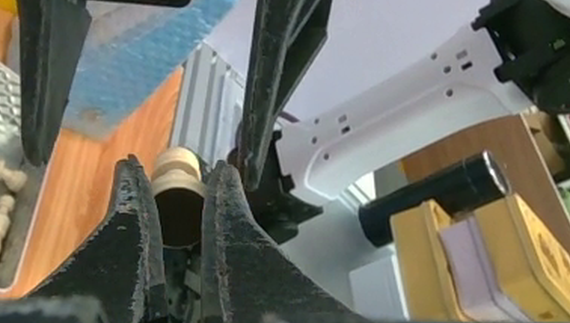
depth excess of the surface at (379, 230) over the surface at (150, 272): 91.2 centimeters
depth excess of the surface at (235, 61) over the surface at (296, 12): 72.6 centimeters
the surface at (403, 112) range from camera: 52.1 centimeters
the surface at (58, 245) distance from the surface at (296, 12): 40.1 centimeters
